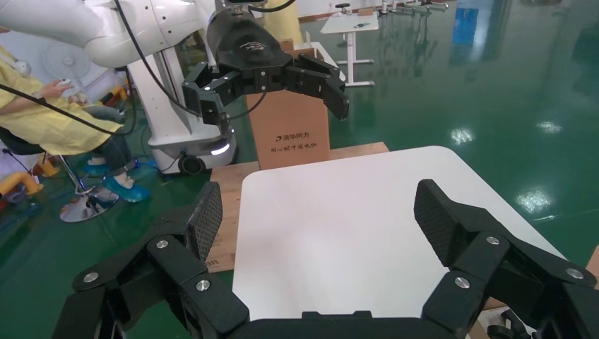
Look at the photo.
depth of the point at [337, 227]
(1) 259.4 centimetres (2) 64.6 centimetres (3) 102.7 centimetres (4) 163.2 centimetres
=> 2
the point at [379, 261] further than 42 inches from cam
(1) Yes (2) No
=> 2
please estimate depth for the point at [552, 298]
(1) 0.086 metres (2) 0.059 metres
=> 1
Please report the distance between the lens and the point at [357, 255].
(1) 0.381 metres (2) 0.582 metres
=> 2
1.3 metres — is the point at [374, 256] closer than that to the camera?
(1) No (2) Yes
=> 2
